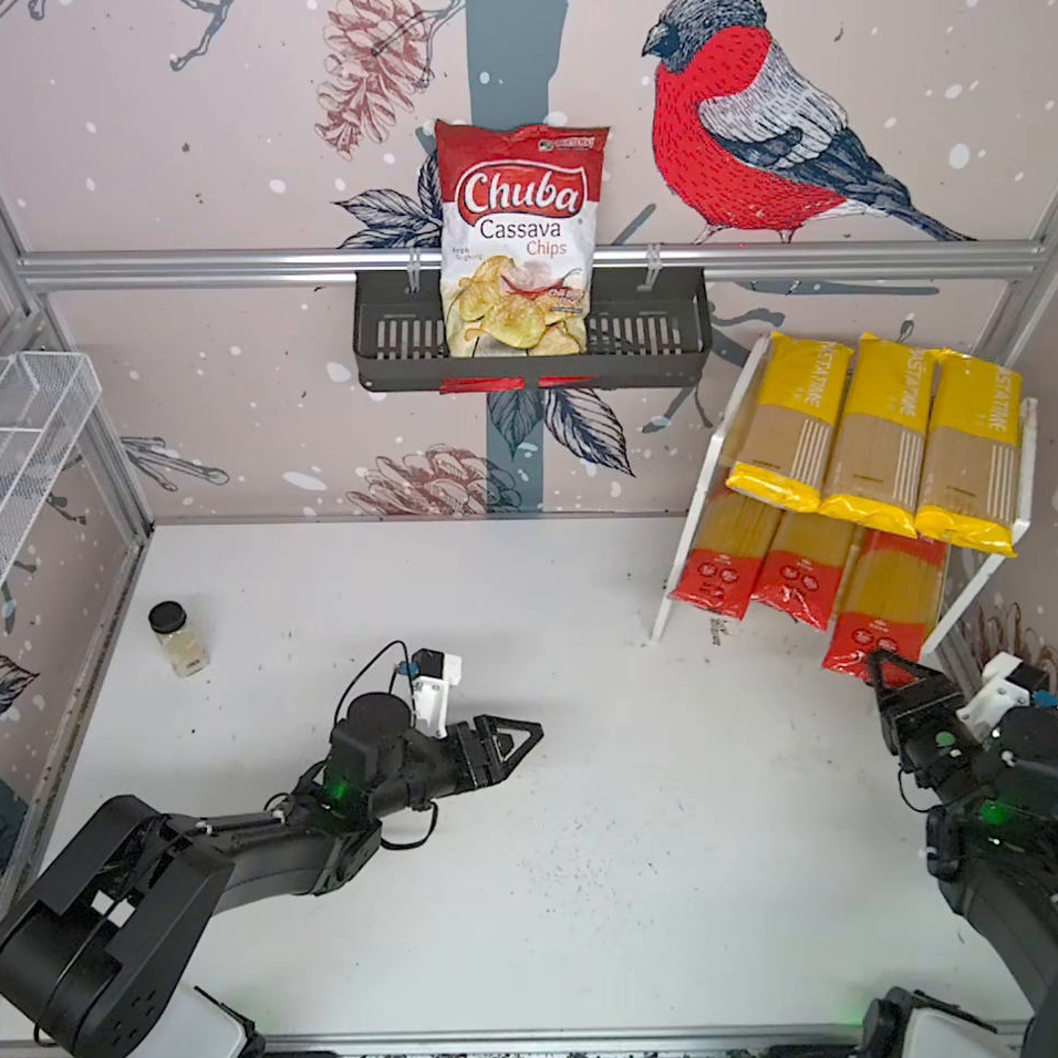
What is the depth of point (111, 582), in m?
1.218
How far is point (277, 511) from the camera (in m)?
1.269
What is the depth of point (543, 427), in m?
1.169
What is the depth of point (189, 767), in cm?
98.2
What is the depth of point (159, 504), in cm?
125.7
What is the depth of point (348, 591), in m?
1.145
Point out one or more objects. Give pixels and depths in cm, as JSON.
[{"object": "wooden two-tier shelf", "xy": [702, 497], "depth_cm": 87.6}, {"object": "black hanging wire basket", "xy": [643, 322], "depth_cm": 96.2}, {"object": "spice jar black lid", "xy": [177, 639], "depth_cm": 99.9}, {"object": "Chuba cassava chips bag", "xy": [517, 262], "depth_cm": 87.9}]
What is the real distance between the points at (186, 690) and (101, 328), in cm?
47.3
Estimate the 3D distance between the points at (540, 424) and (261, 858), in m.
0.780
